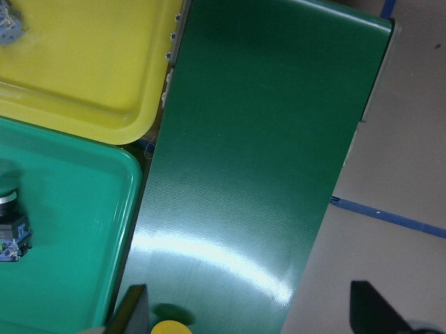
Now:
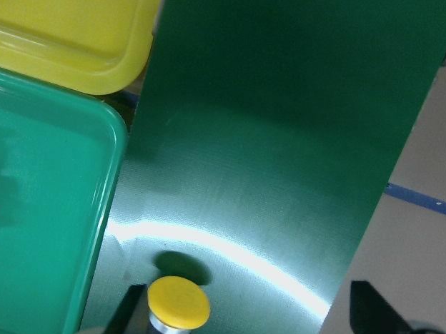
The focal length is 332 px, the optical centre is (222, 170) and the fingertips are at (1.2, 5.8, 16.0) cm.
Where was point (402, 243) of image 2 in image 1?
[353, 244]
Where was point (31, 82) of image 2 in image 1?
[63, 136]
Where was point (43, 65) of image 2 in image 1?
[71, 122]
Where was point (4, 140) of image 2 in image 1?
[42, 178]
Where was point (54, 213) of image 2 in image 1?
[82, 233]
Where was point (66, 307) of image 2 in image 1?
[92, 309]
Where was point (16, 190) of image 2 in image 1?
[52, 217]
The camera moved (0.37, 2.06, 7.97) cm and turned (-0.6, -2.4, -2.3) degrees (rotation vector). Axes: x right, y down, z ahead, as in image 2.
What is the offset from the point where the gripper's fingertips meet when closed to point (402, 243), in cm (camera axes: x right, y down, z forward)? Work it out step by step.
Same point in image 1: (353, 244)
Lens distortion: small
With the camera's turn undone = (353, 244) rotated by (0.6, 2.4, 2.3) degrees = (366, 247)
Shift in x = 366 - 402 = -36 px
Pixels from centre = 366 - 222 = 144 px
Depth = (focal length * move right - pixels from centre * move ahead) / shift = (332 * 0.37 - 144 * 7.97) / (-36) = (122.84 - 1147.68) / (-36) = -1024.84 / (-36) = 28.5 cm
Right of the camera = (x - centre x) * depth / focal length = (402 - 222) * 28.5 / 332 = 15.5 cm
Down from the camera = (y - centre y) * depth / focal length = (243 - 170) * 28.5 / 332 = 6.3 cm
From the fingertips = (right, down, depth) - fingertips = (15.5, 6.3, 28.5) - (1.2, 5.8, 16.0) = (14.3, 0.5, 12.5) cm
Between the fingers? no
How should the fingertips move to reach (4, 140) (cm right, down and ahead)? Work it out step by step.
Same point in image 1: (42, 178)
Lens distortion: small
With the camera's turn undone = (42, 178) rotated by (0.6, 2.4, 2.3) degrees = (60, 168)
Shift in x = 60 - 4 = 56 px
Pixels from centre = 60 - 222 = -162 px
Depth = (focal length * move right - pixels from centre * move ahead) / shift = (332 * 0.37 - (-162) * 7.97) / 56 = (122.84 - (-1291.14)) / 56 = 1413.98 / 56 = 25.2 cm
Right of the camera = (x - centre x) * depth / focal length = (4 - 222) * 25.2 / 332 = -16.5 cm
Down from the camera = (y - centre y) * depth / focal length = (140 - 170) * 25.2 / 332 = -2.3 cm
From the fingertips = (right, down, depth) - fingertips = (-16.5, -2.3, 25.2) - (1.2, 5.8, 16.0) = (-17.7, -8.1, 9.2) cm
Between the fingers? no
